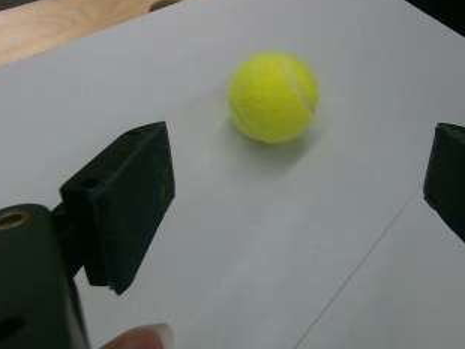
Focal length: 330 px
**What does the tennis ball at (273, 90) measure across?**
6.2 cm.

